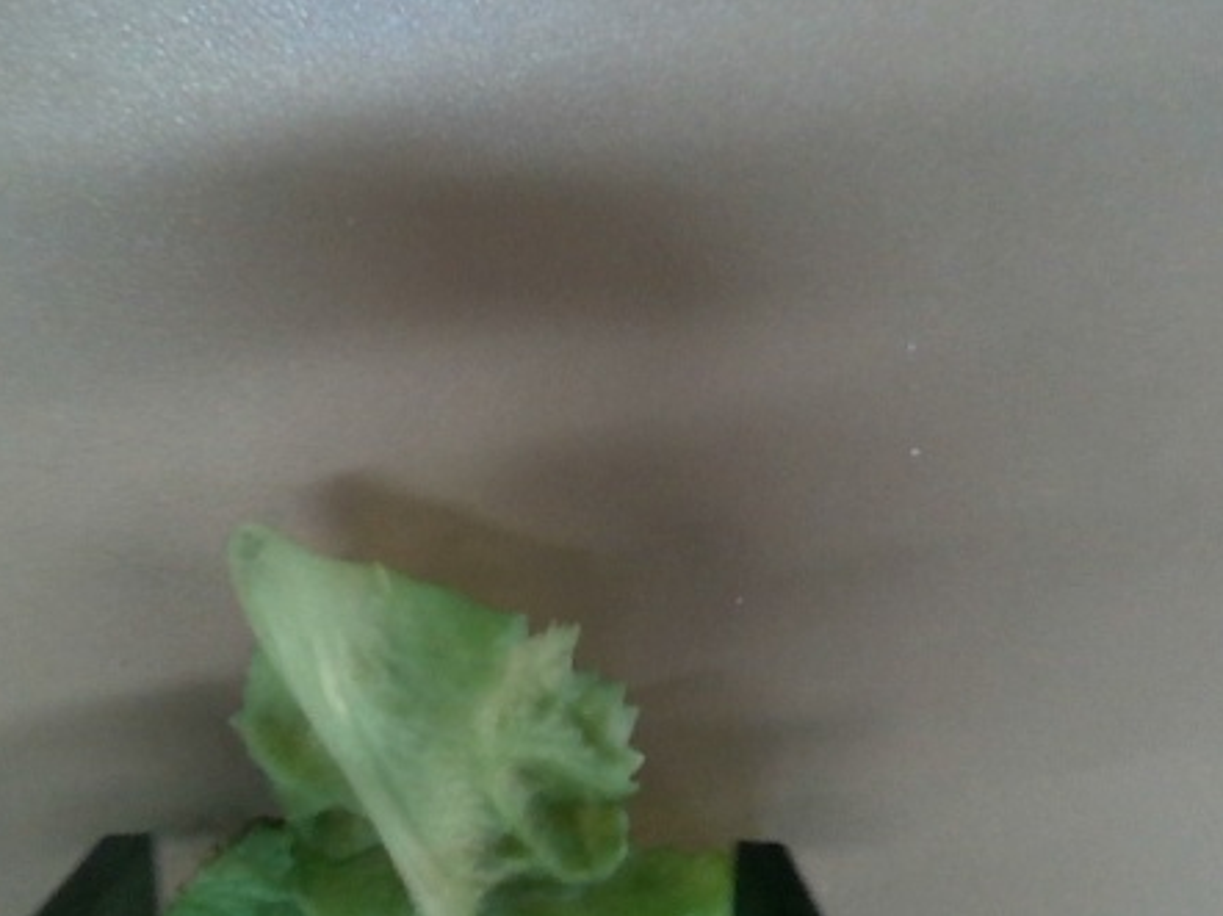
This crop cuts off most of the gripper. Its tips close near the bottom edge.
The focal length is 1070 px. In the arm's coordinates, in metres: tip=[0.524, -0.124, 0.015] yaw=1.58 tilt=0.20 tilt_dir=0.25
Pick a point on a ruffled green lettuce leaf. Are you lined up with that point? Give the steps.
Ruffled green lettuce leaf: pixel (438, 762)
Spot straight below the gripper: (453, 875)
Offset right in the picture ~ -0.001 m
Offset up in the picture ~ 0.024 m
Picture right, in the arm's axes = (cos(yaw), sin(yaw)) = (cos(1.58), sin(1.58)) = (-0.009, 1.000)
Picture up, in the arm's axes = (-sin(yaw), cos(yaw)) = (-1.000, -0.009)
Move = offset right * picture right + offset up * picture up = -0.001 * (-0.009, 1.000) + 0.024 * (-1.000, -0.009) = (-0.024, -0.001) m
Target = tip + move = (0.524, -0.124) + (-0.024, -0.001) = (0.500, -0.125) m
Length of the move = sqrt((-0.024)**2 + (-0.001)**2) = 0.024 m
Lined up (within 0.02 m)? 0.024 >= 0.02, so no
